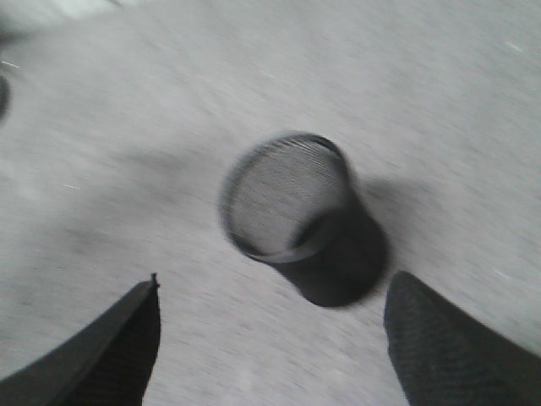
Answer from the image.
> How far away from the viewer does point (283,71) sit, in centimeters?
47.4 cm.
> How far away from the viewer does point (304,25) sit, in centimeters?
50.1 cm.
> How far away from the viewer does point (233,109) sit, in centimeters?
48.0 cm.
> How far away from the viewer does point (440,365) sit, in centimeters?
8.4 cm.
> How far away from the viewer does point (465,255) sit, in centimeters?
28.3 cm.
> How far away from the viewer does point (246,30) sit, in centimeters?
55.2 cm.
